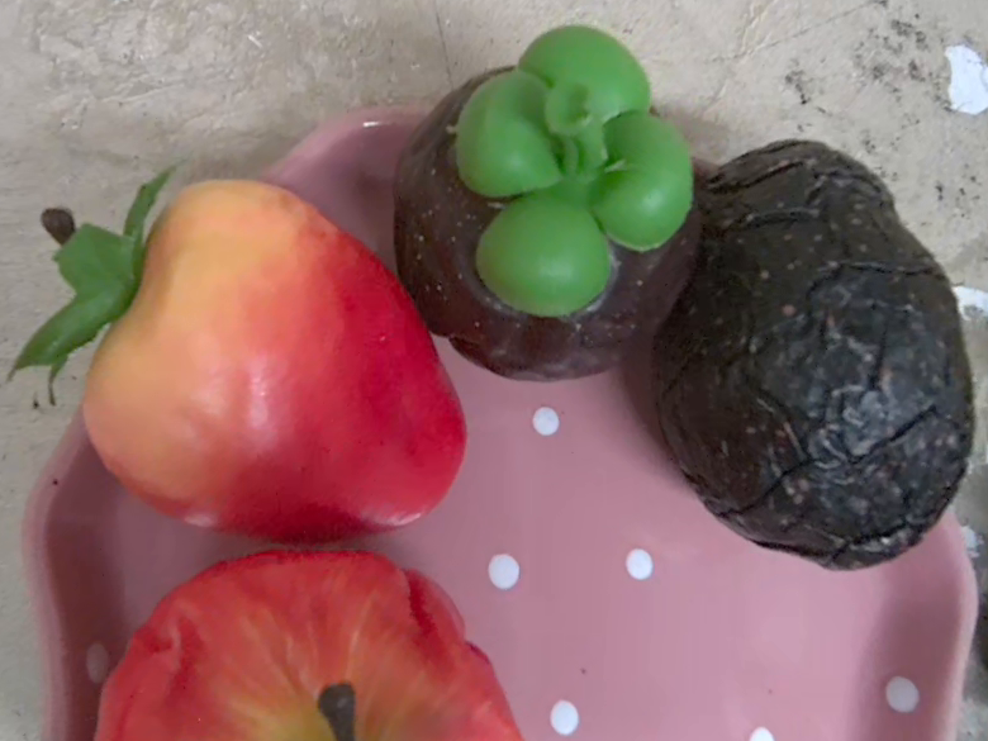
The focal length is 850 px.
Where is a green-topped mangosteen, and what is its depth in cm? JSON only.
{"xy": [546, 213], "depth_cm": 14.4}
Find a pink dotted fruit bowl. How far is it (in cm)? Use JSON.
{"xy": [704, 632], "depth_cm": 19.1}
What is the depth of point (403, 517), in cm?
16.2
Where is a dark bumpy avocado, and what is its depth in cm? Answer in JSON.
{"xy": [816, 356], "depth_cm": 15.1}
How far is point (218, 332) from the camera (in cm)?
13.6
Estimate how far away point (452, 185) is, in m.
0.155
